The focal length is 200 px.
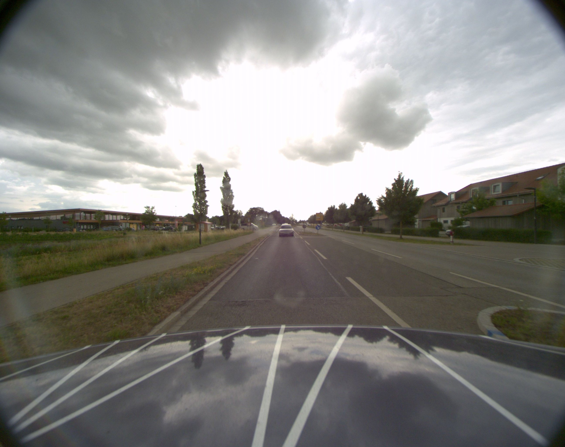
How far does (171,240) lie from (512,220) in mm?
28184

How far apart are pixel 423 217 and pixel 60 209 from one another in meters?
116

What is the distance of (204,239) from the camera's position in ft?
55.3

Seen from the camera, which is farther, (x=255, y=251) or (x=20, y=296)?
(x=255, y=251)

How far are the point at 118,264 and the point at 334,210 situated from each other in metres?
53.0

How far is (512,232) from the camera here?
1625cm

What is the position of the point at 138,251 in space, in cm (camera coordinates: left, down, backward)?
(708, 125, -967)

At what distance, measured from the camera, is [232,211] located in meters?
51.4

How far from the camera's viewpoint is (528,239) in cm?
1537

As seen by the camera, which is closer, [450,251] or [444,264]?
[444,264]

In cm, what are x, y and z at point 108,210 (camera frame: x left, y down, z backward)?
(7014, -619, -7958)

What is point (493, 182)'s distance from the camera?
123 feet

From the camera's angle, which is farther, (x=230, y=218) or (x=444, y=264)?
(x=230, y=218)

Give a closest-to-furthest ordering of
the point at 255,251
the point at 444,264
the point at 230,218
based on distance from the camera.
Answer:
the point at 444,264 → the point at 255,251 → the point at 230,218

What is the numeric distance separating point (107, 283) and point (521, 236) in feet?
84.5

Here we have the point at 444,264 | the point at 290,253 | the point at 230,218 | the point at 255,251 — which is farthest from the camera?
the point at 230,218

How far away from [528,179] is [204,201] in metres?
62.0

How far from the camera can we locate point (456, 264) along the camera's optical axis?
7.92m

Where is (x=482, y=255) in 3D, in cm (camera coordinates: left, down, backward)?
(-1049, 158, -1048)

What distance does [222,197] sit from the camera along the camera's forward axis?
5075 cm

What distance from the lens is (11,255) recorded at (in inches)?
512

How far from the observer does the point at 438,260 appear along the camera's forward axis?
8593 millimetres

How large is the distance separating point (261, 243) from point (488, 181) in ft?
161
